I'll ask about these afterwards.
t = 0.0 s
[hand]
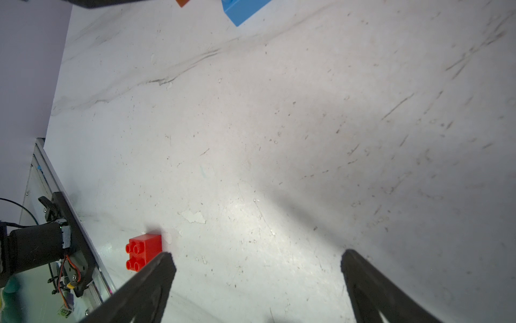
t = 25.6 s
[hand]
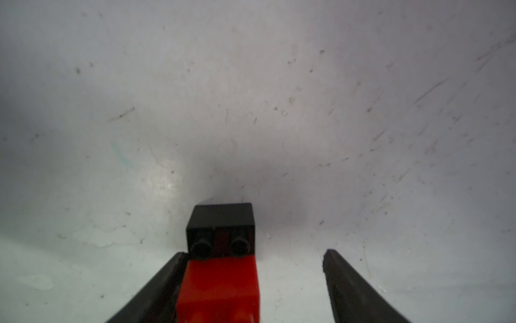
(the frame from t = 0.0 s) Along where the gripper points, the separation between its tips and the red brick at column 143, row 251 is 3 inches.
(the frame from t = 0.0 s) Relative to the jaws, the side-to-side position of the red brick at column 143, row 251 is 5 inches left.
